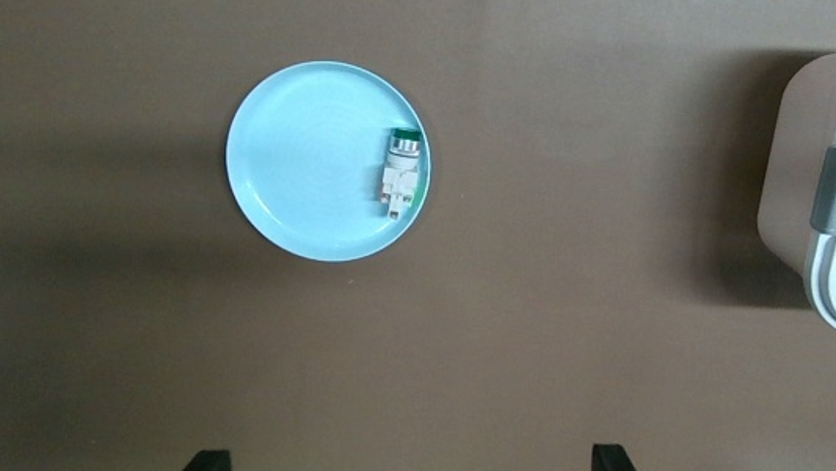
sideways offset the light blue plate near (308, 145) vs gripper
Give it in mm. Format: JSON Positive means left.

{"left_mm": 125}

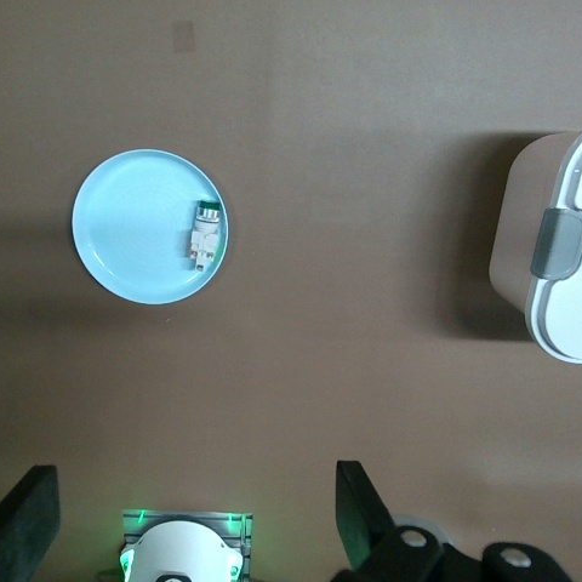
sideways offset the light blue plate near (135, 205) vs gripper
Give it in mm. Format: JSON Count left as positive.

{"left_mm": 103}

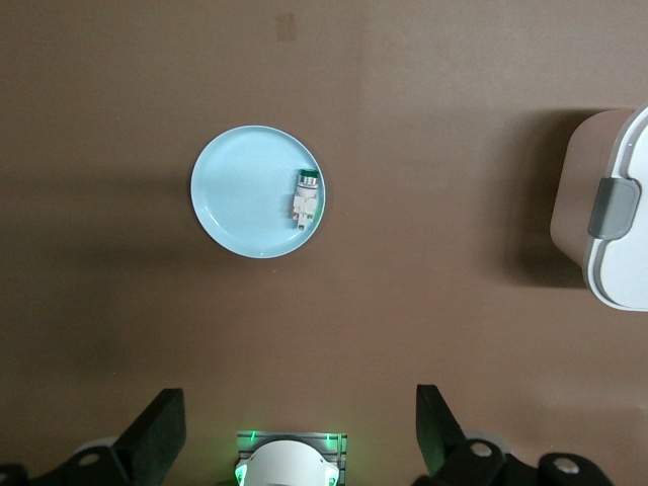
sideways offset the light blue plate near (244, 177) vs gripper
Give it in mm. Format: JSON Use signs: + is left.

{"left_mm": 106}

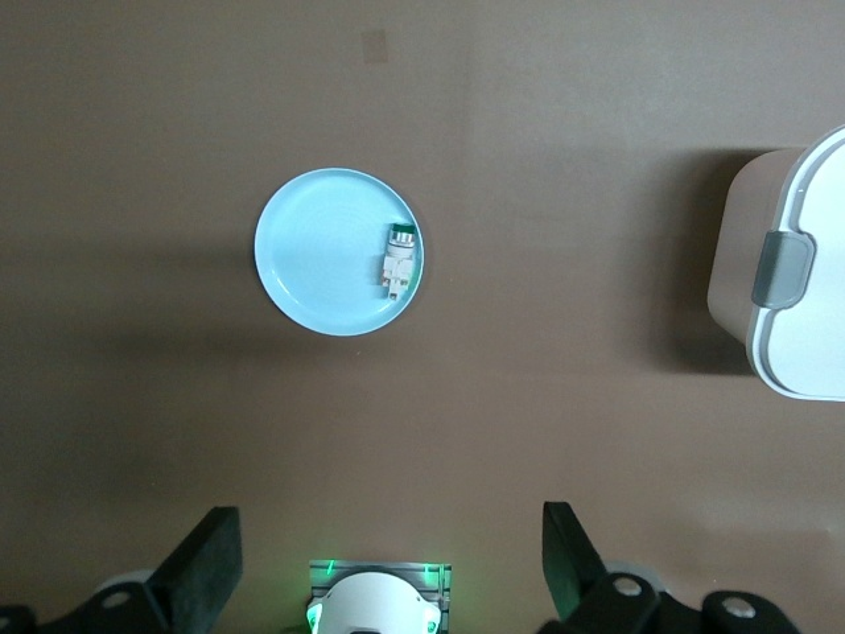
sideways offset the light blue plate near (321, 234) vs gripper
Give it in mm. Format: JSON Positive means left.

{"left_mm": 107}

